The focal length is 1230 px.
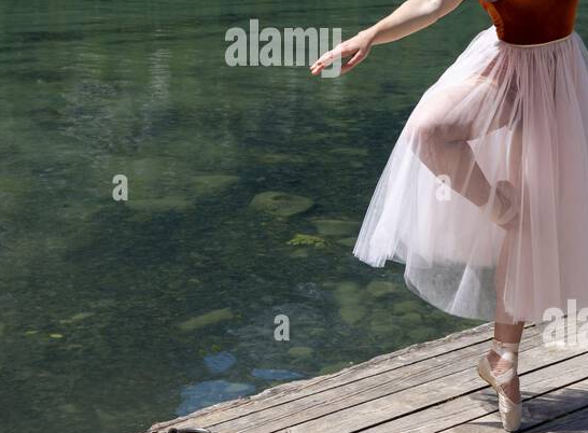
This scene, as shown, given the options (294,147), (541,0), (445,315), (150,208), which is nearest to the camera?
(541,0)

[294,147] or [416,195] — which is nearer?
[416,195]

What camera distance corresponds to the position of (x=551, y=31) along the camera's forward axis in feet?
24.0

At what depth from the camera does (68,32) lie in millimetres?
45826

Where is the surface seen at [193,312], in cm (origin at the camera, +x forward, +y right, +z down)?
(1352, -109, 104)

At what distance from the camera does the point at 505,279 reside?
7519mm

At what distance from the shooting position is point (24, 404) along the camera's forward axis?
11.2m

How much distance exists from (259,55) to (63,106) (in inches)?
480

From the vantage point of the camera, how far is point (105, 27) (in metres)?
48.1

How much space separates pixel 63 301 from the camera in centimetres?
1391

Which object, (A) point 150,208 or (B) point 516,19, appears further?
(A) point 150,208

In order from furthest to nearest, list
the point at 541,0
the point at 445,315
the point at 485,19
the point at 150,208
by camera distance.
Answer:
the point at 485,19 > the point at 150,208 > the point at 445,315 > the point at 541,0

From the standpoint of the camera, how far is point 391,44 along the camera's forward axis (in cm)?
4157

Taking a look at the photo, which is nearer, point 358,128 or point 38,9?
point 358,128

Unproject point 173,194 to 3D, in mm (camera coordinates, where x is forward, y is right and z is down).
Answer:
(19007, -1846, -342)

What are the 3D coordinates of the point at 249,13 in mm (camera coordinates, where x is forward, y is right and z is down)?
(56320, -2060, -9344)

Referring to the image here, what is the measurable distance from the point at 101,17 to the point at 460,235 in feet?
155

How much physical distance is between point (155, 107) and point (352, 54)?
21249mm

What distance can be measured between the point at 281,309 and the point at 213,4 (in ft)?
162

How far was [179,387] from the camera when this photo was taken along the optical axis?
38.0ft

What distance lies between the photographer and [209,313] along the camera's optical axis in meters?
13.5

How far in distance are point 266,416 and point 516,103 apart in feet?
8.47

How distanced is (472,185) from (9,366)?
20.4 ft
